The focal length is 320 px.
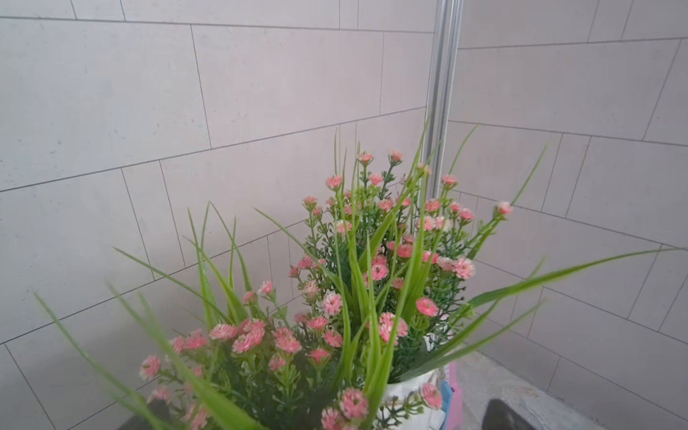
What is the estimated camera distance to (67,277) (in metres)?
0.30

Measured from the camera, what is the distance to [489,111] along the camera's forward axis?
0.58m

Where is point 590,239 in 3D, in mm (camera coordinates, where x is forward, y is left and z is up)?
(531, -394, -38)

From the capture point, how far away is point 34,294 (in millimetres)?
286

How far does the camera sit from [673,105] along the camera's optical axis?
427mm

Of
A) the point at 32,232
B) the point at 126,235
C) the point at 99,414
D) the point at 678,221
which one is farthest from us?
the point at 678,221

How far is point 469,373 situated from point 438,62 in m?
0.55

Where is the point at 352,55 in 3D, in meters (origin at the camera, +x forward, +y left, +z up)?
(0.462, -0.010, 0.211)

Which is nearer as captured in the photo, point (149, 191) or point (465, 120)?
point (149, 191)

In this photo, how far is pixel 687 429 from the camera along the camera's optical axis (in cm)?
50.2

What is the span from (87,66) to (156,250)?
0.580 feet

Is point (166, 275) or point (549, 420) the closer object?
point (166, 275)

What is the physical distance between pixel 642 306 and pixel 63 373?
76.6cm

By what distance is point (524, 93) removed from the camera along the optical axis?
1.753 feet

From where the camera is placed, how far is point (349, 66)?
18.19 inches

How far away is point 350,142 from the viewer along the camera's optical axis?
50.8cm

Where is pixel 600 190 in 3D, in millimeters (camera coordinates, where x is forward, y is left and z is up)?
(508, -390, 34)

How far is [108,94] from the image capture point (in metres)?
0.28

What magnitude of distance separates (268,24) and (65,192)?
260 millimetres

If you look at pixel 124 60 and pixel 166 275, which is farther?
pixel 166 275

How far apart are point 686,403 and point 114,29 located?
0.85m

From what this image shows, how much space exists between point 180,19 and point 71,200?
0.19 metres

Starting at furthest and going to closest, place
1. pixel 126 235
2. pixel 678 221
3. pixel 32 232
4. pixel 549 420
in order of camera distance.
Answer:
pixel 549 420 → pixel 678 221 → pixel 126 235 → pixel 32 232
